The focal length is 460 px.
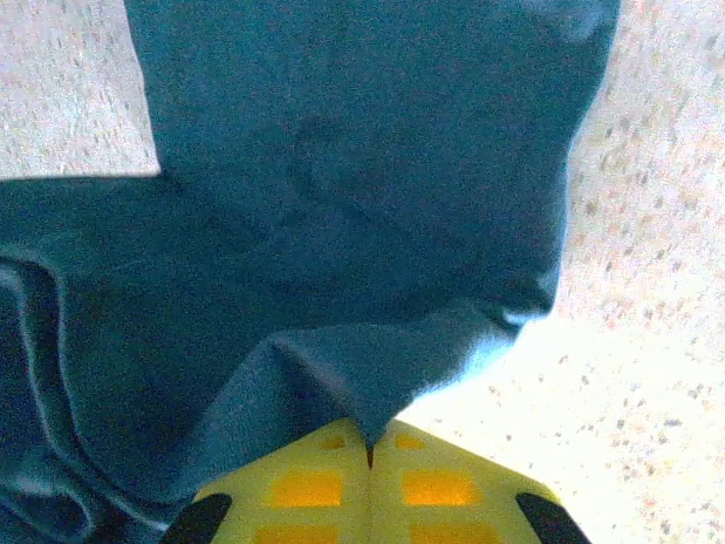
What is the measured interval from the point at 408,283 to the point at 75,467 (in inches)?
4.98

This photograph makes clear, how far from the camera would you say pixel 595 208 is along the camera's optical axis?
0.161 metres

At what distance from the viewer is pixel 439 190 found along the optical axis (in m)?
0.178

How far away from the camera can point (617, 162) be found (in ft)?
0.503

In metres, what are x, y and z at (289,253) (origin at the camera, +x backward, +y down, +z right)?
(-0.207, -0.008, -0.033)

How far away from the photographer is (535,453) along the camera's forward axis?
7.96 inches

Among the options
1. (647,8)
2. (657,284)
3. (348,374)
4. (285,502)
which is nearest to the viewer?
(285,502)

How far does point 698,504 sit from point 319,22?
24.1cm

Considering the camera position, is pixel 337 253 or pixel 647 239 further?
pixel 337 253

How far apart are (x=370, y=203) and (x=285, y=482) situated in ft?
0.452

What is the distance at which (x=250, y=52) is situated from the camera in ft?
0.651

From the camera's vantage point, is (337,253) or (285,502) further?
(337,253)

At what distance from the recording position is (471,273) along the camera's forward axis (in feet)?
0.592

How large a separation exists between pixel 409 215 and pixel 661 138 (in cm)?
9.0

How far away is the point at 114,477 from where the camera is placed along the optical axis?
0.122m

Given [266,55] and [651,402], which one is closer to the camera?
[651,402]

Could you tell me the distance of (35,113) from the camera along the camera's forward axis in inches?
11.14

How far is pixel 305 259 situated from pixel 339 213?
0.083 ft

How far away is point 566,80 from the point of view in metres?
0.150

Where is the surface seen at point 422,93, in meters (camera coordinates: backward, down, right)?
(-0.171, -0.067, 0.022)

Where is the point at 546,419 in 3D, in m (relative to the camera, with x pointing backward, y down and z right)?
(-0.194, 0.063, 0.079)

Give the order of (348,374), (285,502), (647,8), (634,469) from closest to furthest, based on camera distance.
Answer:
(285,502), (348,374), (647,8), (634,469)

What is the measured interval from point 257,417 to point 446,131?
0.120 m
